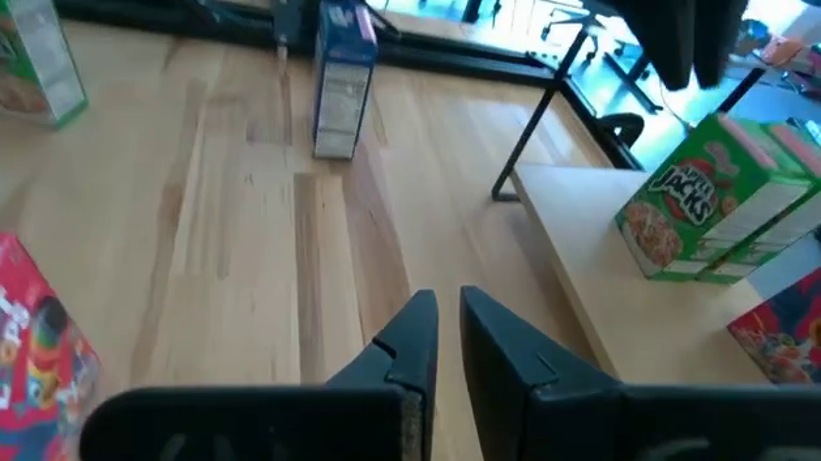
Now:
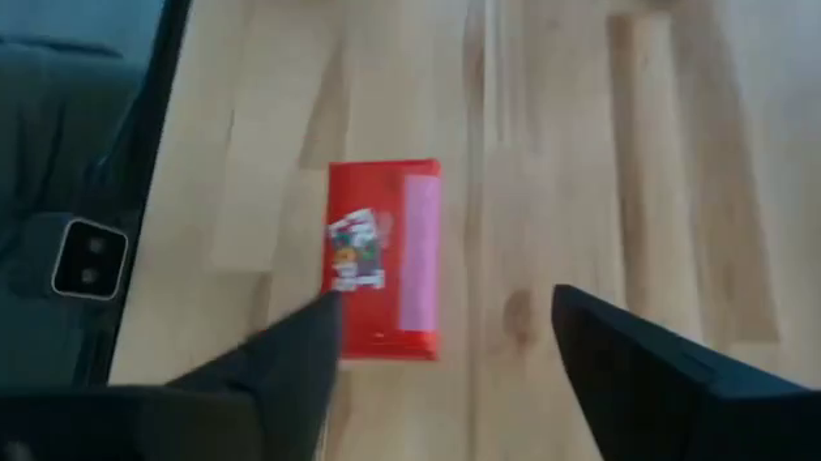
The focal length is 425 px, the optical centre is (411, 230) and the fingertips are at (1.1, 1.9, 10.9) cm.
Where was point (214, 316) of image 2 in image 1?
out of view
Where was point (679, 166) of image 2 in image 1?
[350, 275]
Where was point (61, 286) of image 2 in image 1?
out of view
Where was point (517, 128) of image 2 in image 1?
[208, 258]
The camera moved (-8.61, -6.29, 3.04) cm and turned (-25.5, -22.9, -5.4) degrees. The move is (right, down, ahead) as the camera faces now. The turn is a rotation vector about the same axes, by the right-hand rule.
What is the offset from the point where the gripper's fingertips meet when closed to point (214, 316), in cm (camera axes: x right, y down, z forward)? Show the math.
Match in image 1: out of view, so can't triangulate
Depth by eye ≈ 26.4 cm
Right of the camera = (x − centre x) × depth ÷ focal length = (214 − 411) × 26.4 ÷ 425 = -12.2 cm
Down from the camera = (y − centre y) × depth ÷ focal length = (316 − 230) × 26.4 ÷ 425 = 5.3 cm
Offset = (right, down, depth) − fingertips = (-12.2, 5.3, 26.4) − (1.1, 1.9, 10.9) = (-13.3, 3.4, 15.5) cm
Is that point where the fingertips would close? no
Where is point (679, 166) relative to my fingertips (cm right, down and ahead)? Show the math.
Match in image 1: (350, 275)
Lens distortion: small
Without the rotation = (350, 275) rotated by (25.5, 22.9, 5.4) degrees = (532, 78)
Parallax in x = 532 − 679 = -147 px
Pixels from centre = 532 − 411 = 121 px
Depth = (focal length × move right − pixels from centre × move ahead) ÷ parallax = (425 × (-8.61) − 121 × 3.04) ÷ (-147) = (-3659.25 − 367.84) ÷ (-147) = -4027.09 ÷ (-147) = 27.4 cm
Right of the camera ≈ 17.5 cm
Down from the camera ≈ -4.2 cm
Offset = (right, down, depth) − fingertips = (17.5, -4.2, 27.4) − (1.1, 1.9, 10.9) = (16.4, -6.1, 16.5) cm
Is that point where the fingertips would close? no
